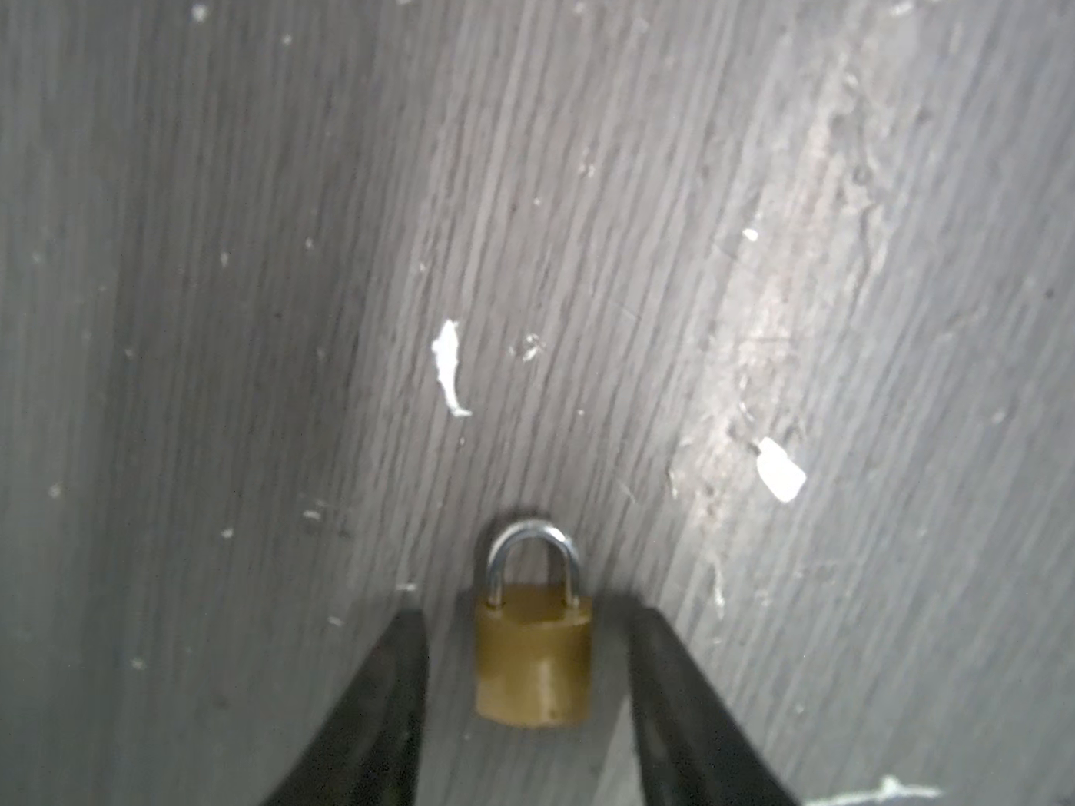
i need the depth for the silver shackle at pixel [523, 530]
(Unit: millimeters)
about 94 millimeters
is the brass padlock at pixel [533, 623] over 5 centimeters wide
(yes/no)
no
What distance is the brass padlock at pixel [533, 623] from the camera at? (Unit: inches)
about 3.5 inches
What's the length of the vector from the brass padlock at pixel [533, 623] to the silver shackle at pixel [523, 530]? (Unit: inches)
about 0.6 inches
